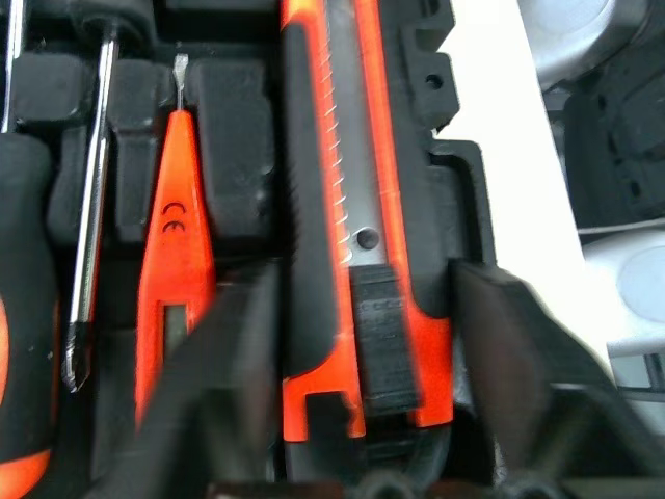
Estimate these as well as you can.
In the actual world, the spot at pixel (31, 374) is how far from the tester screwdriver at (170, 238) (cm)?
4.0
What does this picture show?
It shows a close view of hand tools sitting in a black molded case, with a gripper's dark fingers blurred in the foreground.
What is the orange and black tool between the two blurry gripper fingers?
A utility knife
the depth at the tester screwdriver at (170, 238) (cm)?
9.5
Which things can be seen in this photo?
A utility knife, a voltage tester, screwdrivers, a black tool tray and blurry dark gripper fingers are in view.
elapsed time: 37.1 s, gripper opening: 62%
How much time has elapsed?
The elapsed time is 37.1 s.
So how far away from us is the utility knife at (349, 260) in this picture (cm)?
9.5
